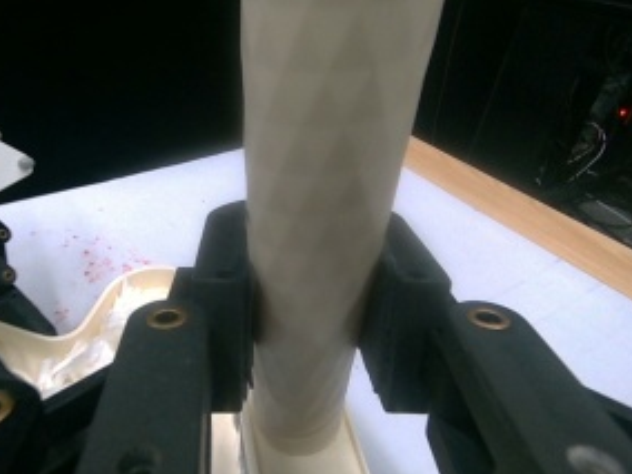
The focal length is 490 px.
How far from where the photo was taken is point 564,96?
1305 mm

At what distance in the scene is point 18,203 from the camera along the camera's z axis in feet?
1.223

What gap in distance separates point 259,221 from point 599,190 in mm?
1978

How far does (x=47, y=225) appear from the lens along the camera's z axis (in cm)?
35.3

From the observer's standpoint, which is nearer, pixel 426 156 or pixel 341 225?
pixel 341 225

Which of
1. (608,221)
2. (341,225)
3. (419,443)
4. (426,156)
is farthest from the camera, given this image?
(608,221)

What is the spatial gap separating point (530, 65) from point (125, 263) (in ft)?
4.084

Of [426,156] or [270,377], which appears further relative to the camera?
[426,156]

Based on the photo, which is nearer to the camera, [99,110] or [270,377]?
[270,377]

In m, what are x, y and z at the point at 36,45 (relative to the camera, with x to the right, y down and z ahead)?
(-0.441, -0.303, 0.712)

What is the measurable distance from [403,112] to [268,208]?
2.4 cm

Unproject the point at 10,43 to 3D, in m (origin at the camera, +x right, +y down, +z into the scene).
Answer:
(-0.465, -0.296, 0.681)

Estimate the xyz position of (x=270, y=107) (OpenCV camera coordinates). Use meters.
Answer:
(-0.006, -0.017, 0.064)

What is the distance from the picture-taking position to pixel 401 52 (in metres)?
0.061

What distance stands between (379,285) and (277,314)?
0.019 meters

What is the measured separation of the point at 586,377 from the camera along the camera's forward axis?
11.68 inches

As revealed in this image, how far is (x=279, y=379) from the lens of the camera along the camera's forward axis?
9.8 centimetres

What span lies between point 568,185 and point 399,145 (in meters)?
1.851

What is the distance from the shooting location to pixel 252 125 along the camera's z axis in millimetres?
69

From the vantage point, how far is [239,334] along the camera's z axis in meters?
0.078

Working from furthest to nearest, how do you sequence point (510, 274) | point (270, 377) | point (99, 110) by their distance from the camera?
point (99, 110) → point (510, 274) → point (270, 377)

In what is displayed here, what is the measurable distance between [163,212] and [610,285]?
355mm

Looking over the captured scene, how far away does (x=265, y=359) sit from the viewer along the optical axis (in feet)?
0.316
